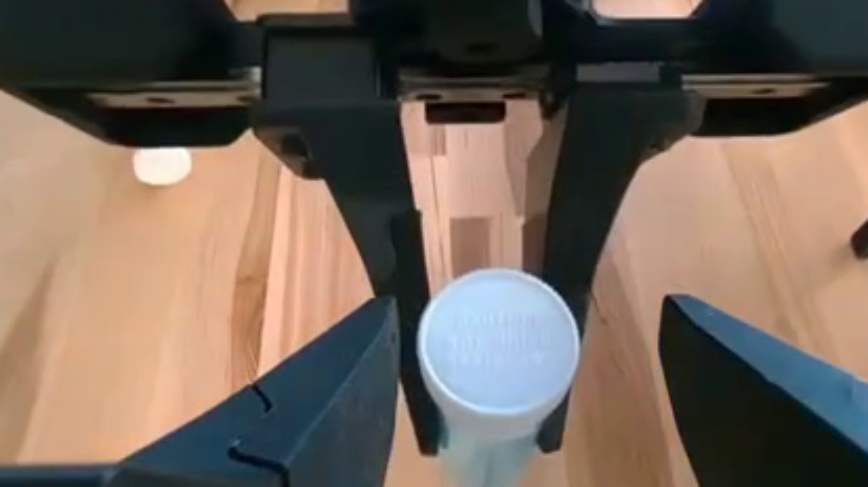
Not the length, the width: how wide is the white cap seen at (497, 345)?
(A) 14mm
(B) 25mm
B

distance from camera to the white cap seen at (497, 345)?
(A) 107mm
(B) 51mm
A

